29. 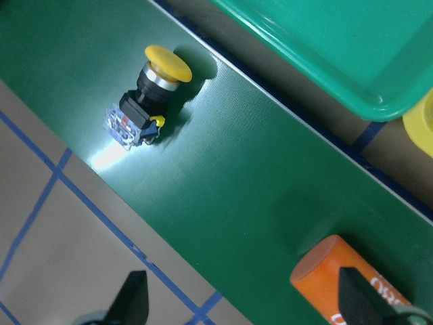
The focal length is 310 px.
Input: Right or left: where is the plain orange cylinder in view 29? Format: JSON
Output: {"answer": "right"}
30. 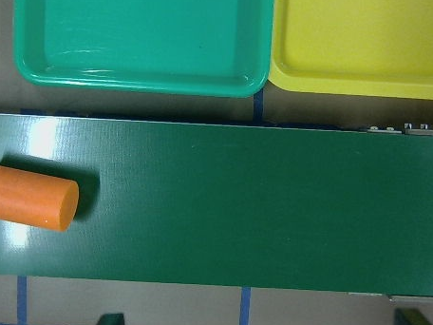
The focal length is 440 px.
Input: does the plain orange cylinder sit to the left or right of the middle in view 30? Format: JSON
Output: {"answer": "left"}
